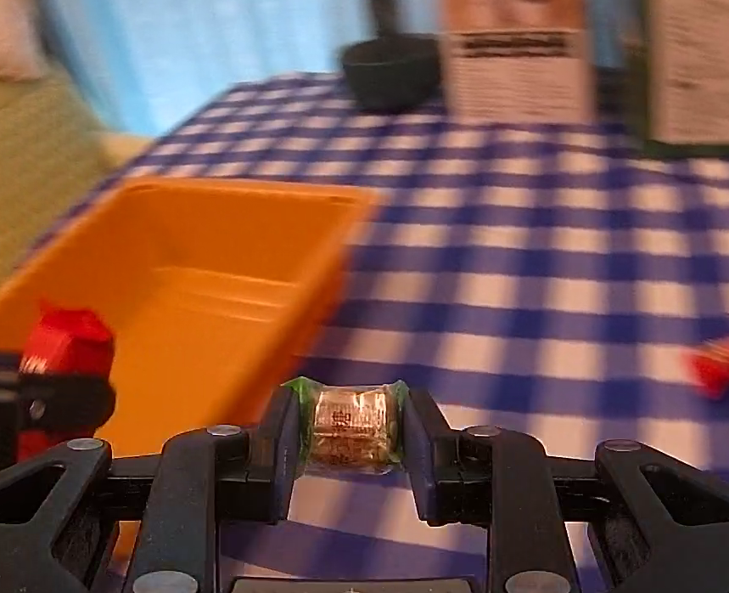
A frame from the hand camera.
### Measure the orange bin at column 217, row 259 to the red packet at column 69, row 340, straight line. Use inches. Round it. Number only.
10

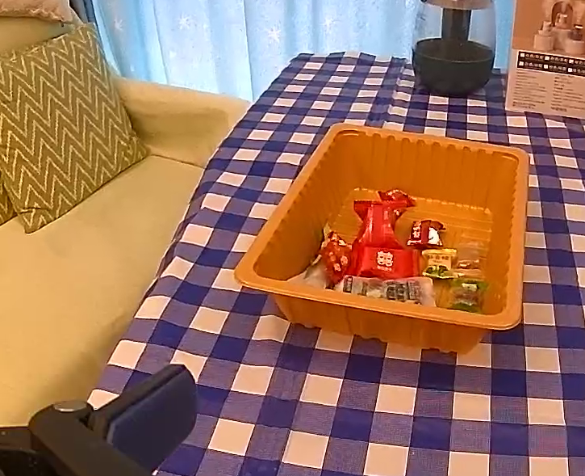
### Measure the snacks at column 382, row 254 to the white box at column 560, row 44, straight line. Use inches. Round it. Number only.
18

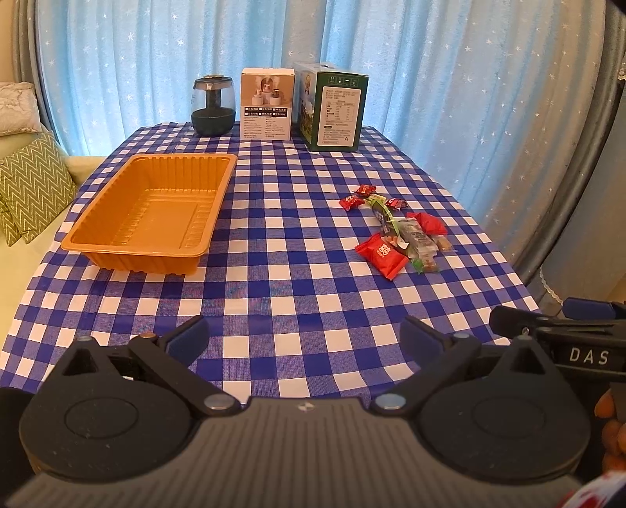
### Measure the empty orange tray at column 156, row 211 to the dark jar at column 213, row 105, straight line. Use inches. Round it. Number only.
16

